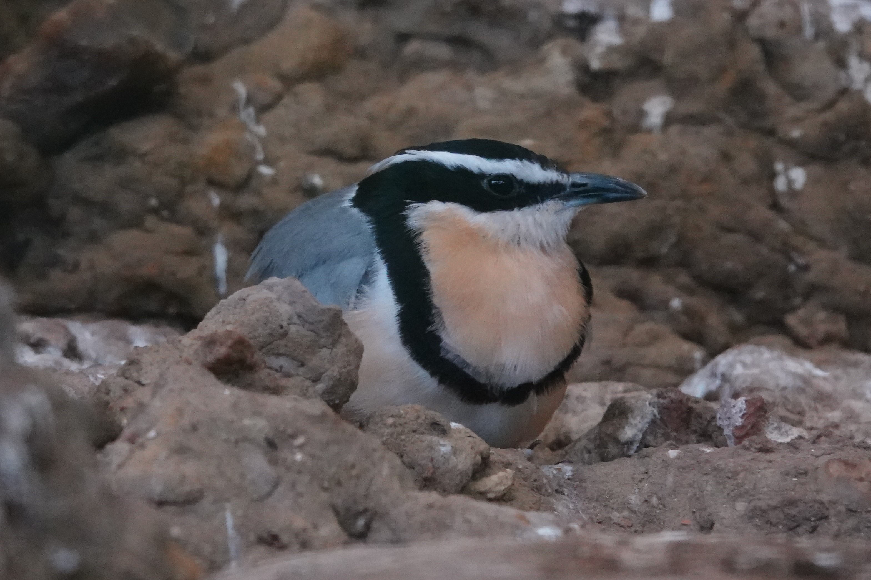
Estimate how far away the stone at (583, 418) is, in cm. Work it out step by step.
Edges: (535, 443), (621, 381)
True size ≈ 2.5 cm
Apparent size = √((621 − 535)² + (443 − 381)²) = 106 px
Focal length ≈ 8900 px
Distance = focal length × true size / apparent size = 8900 × 2.5 / 106 = 209.9 cm
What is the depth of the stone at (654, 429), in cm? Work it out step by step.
Edges: (565, 451), (722, 430)
True size ≈ 3.6 cm
Apparent size = √((722 − 565)² + (451 − 430)²) = 158 px
Distance = focal length × true size / apparent size = 8900 × 3.6 / 158 = 202.8 cm
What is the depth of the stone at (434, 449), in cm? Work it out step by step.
Edges: (375, 412), (465, 485)
True size ≈ 2.6 cm
Apparent size = √((465 − 375)² + (485 − 412)²) = 116 px
Distance = focal length × true size / apparent size = 8900 × 2.6 / 116 = 199.5 cm
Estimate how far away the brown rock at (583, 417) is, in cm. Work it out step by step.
Edges: (542, 444), (629, 382)
True size ≈ 2.5 cm
Apparent size = √((629 − 542)² + (444 − 382)²) = 107 px
Distance = focal length × true size / apparent size = 8900 × 2.5 / 107 = 207.9 cm
